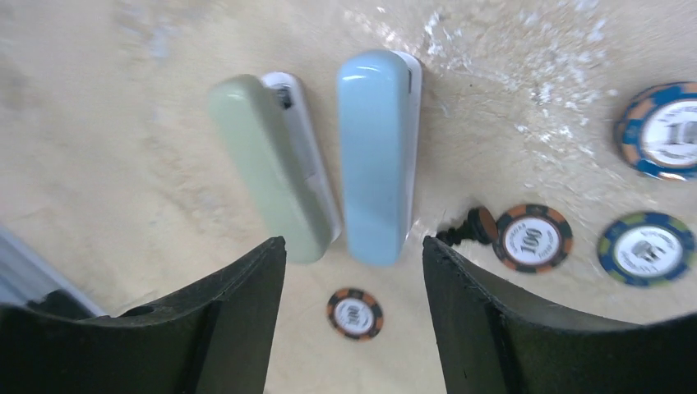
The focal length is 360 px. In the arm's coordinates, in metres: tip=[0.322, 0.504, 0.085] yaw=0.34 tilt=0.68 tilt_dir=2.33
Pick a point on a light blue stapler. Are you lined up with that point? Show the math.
Light blue stapler: at (378, 80)
Going straight down, the gripper lands at: (371, 242)
Offset right in the image ≈ 0.008 m
Offset up in the image ≈ 0.074 m
Image right, in the arm's axes = (cos(yaw), sin(yaw)) = (cos(0.34), sin(0.34)) = (0.943, 0.333)
Image up, in the arm's axes = (-sin(yaw), cos(yaw)) = (-0.333, 0.943)
Move = offset right × image right + offset up × image up = 0.008 × (0.943, 0.333) + 0.074 × (-0.333, 0.943) = (-0.017, 0.072) m
Target = tip + move = (0.322, 0.504) + (-0.017, 0.072) = (0.305, 0.576) m
Length of the move = √((-0.017)² + 0.072²) = 0.074 m
Lined up (within 0.02 m)? 0.074 ≥ 0.02, so no
